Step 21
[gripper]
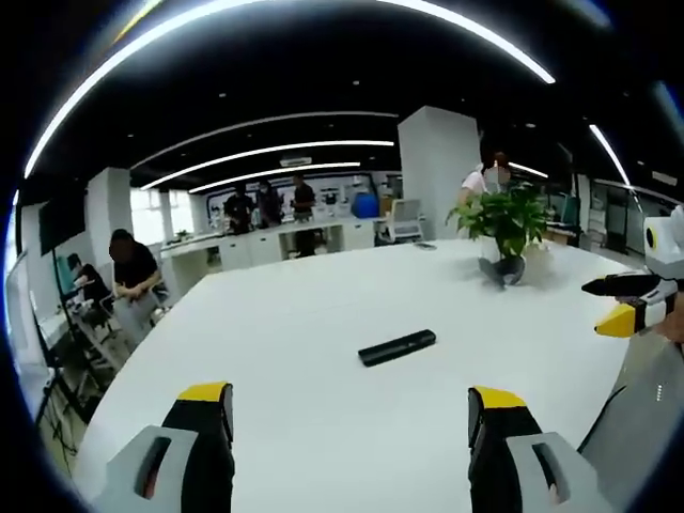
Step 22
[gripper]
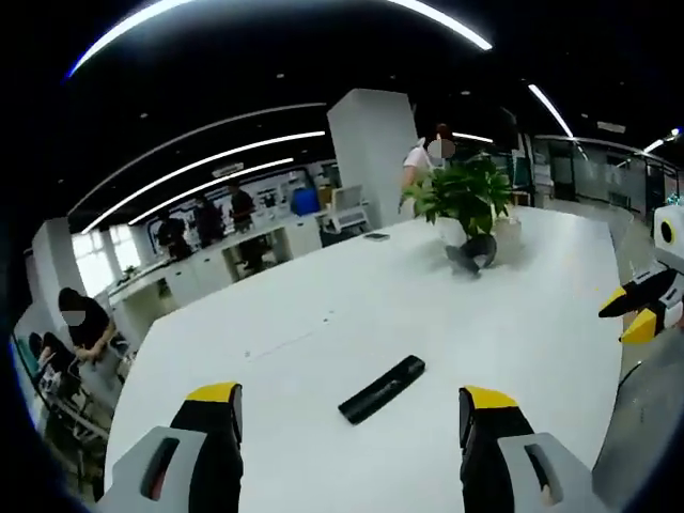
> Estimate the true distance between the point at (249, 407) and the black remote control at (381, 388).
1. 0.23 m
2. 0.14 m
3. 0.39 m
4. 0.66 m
1
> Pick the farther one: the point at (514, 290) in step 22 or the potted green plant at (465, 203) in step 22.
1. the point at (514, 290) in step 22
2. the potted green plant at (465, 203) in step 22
2
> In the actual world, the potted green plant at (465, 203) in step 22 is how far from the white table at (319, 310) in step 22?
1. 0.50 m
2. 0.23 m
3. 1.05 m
1
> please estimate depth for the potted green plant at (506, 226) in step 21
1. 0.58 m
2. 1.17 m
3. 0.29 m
1
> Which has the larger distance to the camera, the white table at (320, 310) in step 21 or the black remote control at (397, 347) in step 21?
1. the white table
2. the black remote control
1
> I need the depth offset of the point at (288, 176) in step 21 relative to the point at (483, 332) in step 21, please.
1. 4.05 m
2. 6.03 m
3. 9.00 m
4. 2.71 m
1
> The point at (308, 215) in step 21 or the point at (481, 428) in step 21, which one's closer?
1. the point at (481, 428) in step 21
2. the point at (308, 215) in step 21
1
